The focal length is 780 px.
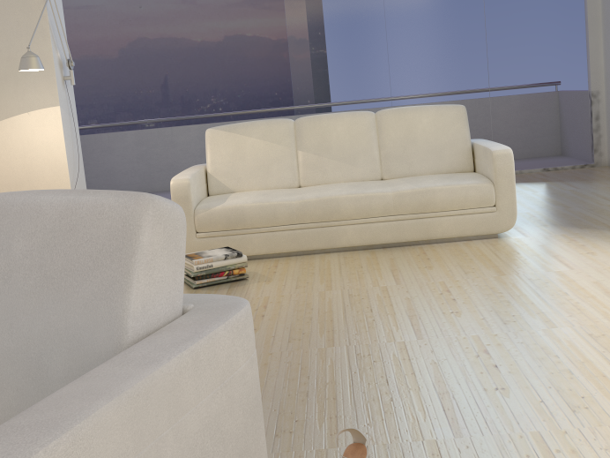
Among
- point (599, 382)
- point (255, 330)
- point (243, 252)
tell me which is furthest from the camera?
point (243, 252)

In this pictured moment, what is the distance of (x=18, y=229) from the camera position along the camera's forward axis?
1.66 meters

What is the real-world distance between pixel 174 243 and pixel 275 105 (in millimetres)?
12904

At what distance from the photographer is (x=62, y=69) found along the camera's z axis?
551 cm

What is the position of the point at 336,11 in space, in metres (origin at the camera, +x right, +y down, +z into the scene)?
(0.31, -2.18, 7.76)

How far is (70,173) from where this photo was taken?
5529mm

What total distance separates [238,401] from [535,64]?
696 cm

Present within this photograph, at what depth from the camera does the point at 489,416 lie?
7.84 ft

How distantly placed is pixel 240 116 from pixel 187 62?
139cm

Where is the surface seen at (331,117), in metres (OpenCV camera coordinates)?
(0.18, -0.78, 5.48)

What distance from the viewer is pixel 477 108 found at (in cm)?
790

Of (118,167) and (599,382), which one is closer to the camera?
(599,382)

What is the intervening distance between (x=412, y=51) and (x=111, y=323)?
22.1ft

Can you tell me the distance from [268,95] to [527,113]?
710cm

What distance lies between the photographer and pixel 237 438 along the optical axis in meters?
1.62

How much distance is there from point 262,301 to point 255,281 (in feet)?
1.51

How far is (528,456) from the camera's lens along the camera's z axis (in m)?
2.12

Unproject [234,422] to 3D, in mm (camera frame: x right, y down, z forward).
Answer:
(-142, 391, 1606)

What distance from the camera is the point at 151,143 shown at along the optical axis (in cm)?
915

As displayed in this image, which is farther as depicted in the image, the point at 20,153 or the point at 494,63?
the point at 494,63

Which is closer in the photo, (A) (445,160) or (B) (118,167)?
(A) (445,160)

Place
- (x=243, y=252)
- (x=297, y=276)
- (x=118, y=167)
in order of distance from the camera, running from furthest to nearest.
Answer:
(x=118, y=167), (x=243, y=252), (x=297, y=276)

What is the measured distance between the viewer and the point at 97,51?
1215 cm
